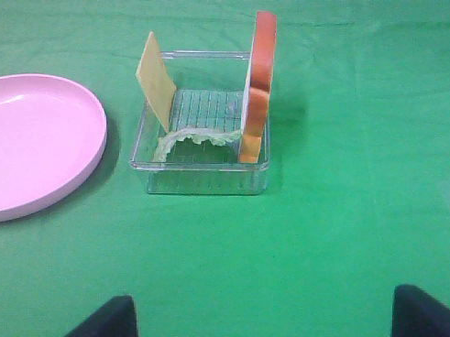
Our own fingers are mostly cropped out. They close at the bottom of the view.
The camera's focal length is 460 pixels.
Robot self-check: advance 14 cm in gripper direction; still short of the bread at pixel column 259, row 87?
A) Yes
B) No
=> A
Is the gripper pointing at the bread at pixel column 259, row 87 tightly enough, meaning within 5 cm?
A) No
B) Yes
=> B
